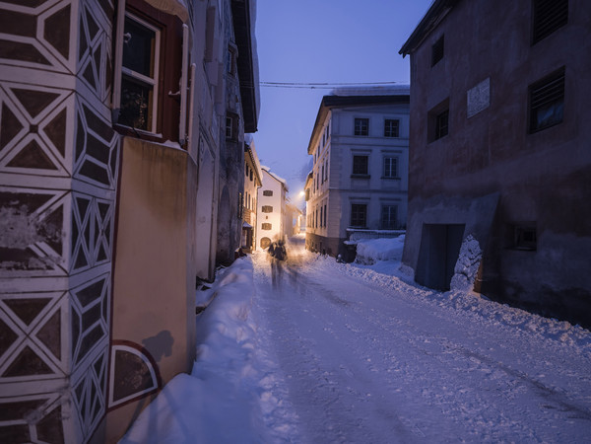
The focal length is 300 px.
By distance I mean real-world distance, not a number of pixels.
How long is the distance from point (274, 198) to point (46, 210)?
126 feet

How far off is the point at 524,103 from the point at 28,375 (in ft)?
32.8

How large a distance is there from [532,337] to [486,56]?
7724 mm

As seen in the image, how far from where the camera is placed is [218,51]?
823 cm

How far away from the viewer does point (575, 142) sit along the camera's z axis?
6.07 meters

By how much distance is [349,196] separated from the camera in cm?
2189

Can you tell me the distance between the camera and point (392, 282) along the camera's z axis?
10.6m

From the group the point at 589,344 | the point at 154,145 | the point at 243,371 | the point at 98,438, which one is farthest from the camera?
the point at 589,344

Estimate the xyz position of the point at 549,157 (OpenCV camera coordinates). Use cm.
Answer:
(566, -144, 661)

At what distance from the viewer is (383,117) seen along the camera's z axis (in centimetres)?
2195

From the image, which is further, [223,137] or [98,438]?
[223,137]

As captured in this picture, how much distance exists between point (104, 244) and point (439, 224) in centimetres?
1045

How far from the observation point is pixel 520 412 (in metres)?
3.11

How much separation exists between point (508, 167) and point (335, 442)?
7.99m

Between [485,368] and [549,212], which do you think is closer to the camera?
[485,368]

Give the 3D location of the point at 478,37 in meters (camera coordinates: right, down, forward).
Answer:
(5.48, -5.54, 8.88)

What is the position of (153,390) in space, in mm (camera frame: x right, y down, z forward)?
(-1350, 1593, 2811)

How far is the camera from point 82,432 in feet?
6.66

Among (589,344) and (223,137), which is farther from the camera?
(223,137)

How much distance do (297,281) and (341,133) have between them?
1454cm

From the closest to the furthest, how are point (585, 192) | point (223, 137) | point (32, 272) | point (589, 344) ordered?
point (32, 272) < point (589, 344) < point (585, 192) < point (223, 137)

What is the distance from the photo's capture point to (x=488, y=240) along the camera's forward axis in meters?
7.84

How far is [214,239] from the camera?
941 centimetres
